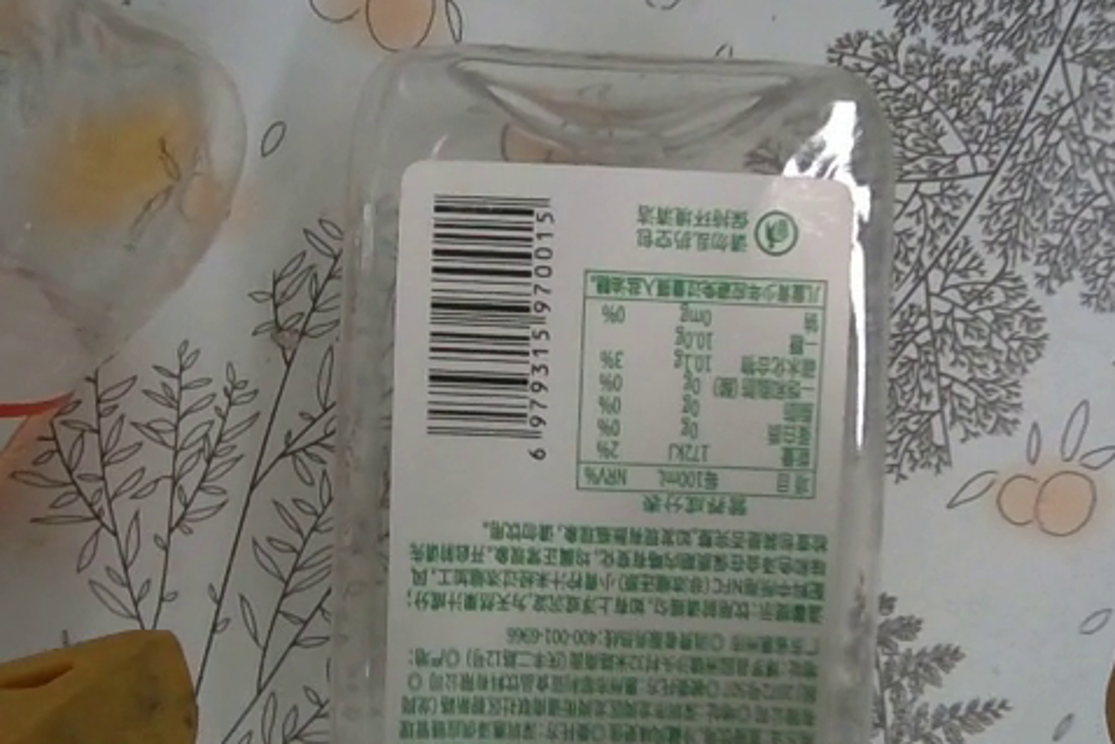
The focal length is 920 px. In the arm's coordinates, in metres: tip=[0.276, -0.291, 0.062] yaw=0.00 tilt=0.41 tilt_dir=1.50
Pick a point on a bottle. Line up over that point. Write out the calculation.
Bottle: pixel (68, 138)
Spot straight below the gripper: (646, 624)
Error right in the picture: about -0.089 m
Error up in the picture: about 0.065 m
Picture right, in the arm's axes = (cos(yaw), sin(yaw)) = (cos(0.00), sin(0.00)) = (1.000, 0.000)
Picture up, in the arm's axes = (-sin(yaw), cos(yaw)) = (0.000, 1.000)
Move = error right * picture right + error up * picture up = -0.089 * (1.000, 0.000) + 0.065 * (0.000, 1.000) = (-0.089, 0.065) m
Target = tip + move = (0.276, -0.291) + (-0.089, 0.065) = (0.187, -0.226) m
Length of the move = sqrt((-0.089)^2 + 0.065^2) = 0.110 m
Lined up already (within 0.02 m)? 0.110 >= 0.02, so no
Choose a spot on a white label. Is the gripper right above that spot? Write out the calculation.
White label: pixel (623, 341)
Spot straight below the gripper: (646, 624)
Error right in the picture: about -0.002 m
Error up in the picture: about 0.034 m
Picture right, in the arm's axes = (cos(yaw), sin(yaw)) = (cos(0.00), sin(0.00)) = (1.000, 0.000)
Picture up, in the arm's axes = (-sin(yaw), cos(yaw)) = (0.000, 1.000)
Move = error right * picture right + error up * picture up = -0.002 * (1.000, 0.000) + 0.034 * (0.000, 1.000) = (-0.002, 0.034) m
Target = tip + move = (0.276, -0.291) + (-0.002, 0.034) = (0.274, -0.257) m
Length of the move = sqrt((-0.002)^2 + 0.034^2) = 0.034 m
Lined up (within 0.02 m)? 0.034 >= 0.02, so no
